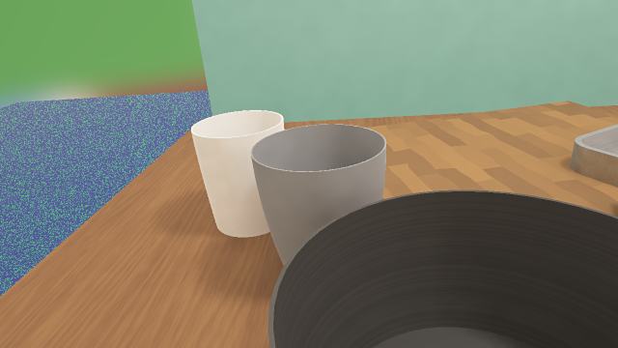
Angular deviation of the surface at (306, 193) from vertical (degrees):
3
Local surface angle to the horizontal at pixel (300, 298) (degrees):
88
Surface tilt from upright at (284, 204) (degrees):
4
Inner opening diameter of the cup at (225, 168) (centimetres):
7.9
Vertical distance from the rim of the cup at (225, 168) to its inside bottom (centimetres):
9.5
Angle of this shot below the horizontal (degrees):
24
